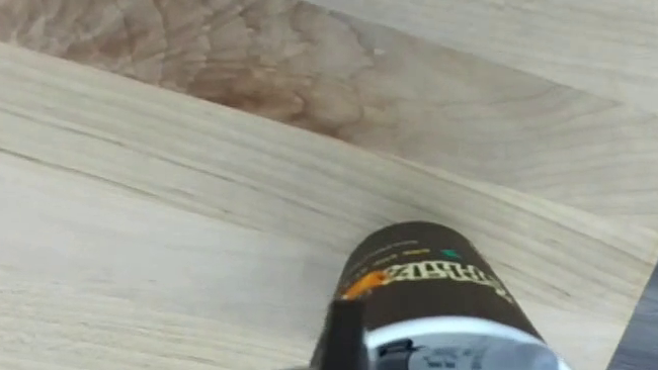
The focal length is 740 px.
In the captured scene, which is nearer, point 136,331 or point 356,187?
point 356,187

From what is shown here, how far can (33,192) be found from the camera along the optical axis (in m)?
0.283

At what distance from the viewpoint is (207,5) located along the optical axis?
0.856 ft

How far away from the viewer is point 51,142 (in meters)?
0.278

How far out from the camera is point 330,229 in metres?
0.284

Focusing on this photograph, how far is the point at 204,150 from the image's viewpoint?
276 mm

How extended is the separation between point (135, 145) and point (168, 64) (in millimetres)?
32

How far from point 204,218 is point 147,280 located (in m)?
0.035

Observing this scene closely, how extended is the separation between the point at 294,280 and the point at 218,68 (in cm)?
8.4

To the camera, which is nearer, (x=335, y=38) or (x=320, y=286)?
(x=335, y=38)

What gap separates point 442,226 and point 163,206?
0.104 metres

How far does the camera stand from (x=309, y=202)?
0.920 feet

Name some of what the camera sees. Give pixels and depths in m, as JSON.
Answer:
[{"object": "cup", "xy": [437, 291], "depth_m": 0.201}]

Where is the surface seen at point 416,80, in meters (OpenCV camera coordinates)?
(0.031, -0.037, 0.265)

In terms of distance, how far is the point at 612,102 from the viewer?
264mm

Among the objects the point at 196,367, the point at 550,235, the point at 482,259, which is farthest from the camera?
the point at 196,367

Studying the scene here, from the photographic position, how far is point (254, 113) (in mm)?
271

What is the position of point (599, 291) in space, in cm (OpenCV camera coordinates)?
(10.9, 4.3, 28.7)
